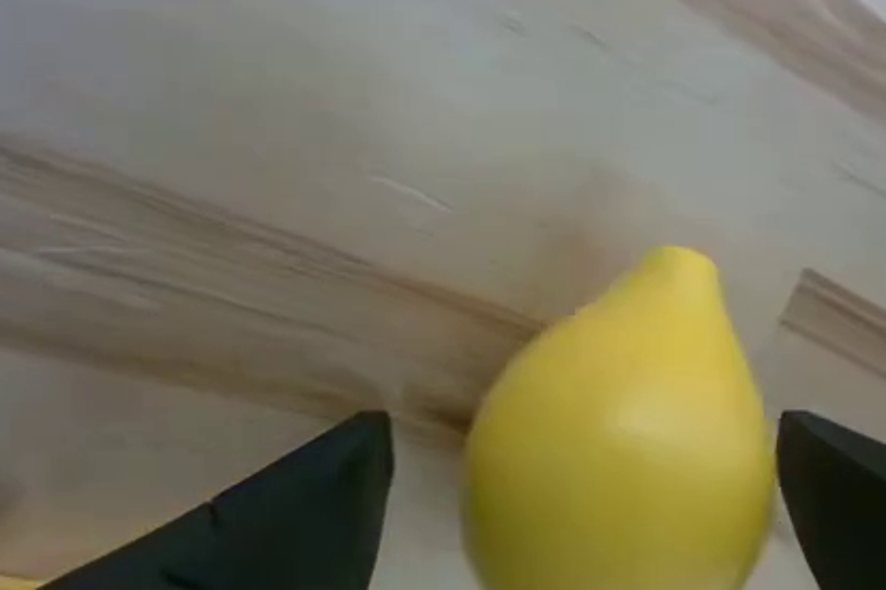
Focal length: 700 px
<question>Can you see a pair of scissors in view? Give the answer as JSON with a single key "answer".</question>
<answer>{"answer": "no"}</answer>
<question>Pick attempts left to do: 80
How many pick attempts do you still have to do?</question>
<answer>80 pick attempts</answer>
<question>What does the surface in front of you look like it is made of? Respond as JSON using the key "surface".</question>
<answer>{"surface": "wood"}</answer>
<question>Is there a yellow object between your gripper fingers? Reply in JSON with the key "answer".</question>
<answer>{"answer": "yes"}</answer>
